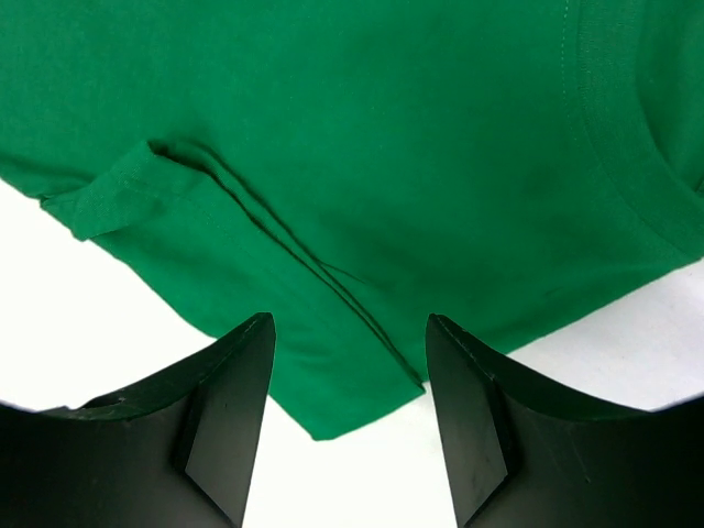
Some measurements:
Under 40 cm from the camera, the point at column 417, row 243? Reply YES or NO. YES.
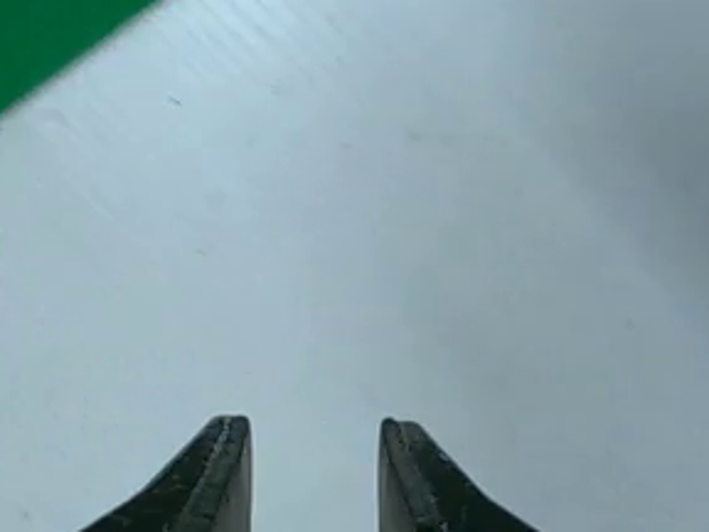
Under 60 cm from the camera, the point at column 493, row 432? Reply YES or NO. YES.
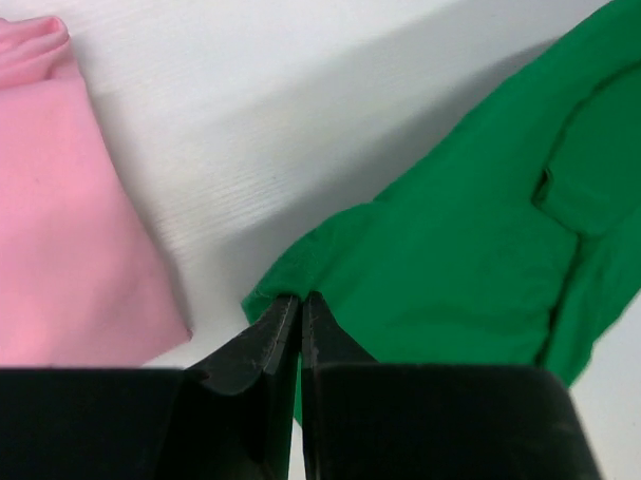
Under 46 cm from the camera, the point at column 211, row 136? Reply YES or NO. YES.
